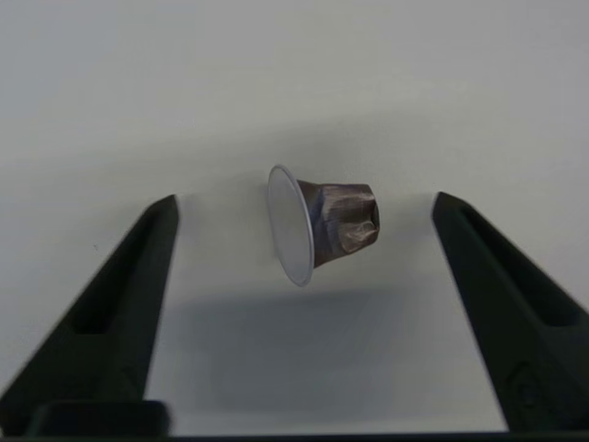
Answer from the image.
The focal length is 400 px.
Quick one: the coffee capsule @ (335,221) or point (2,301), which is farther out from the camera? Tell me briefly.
Of the two, point (2,301) and the coffee capsule @ (335,221), the farther is point (2,301).
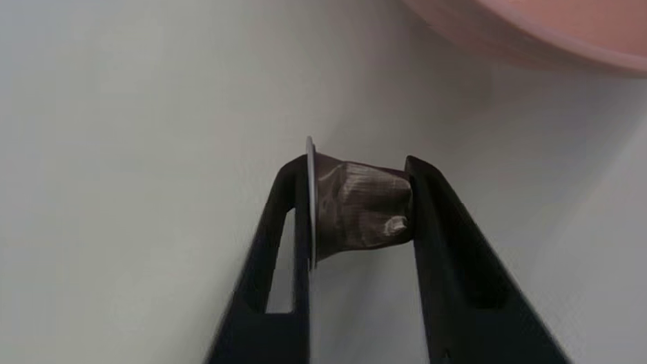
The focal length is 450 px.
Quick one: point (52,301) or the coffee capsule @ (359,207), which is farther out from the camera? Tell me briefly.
Of the two, the coffee capsule @ (359,207) and point (52,301), the farther is point (52,301).
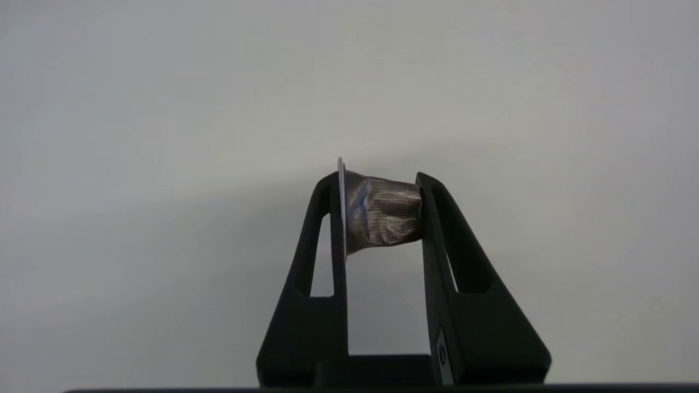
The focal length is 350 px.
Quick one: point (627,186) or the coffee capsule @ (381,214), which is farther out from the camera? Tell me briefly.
Of the two, the coffee capsule @ (381,214) and point (627,186), the farther is point (627,186).
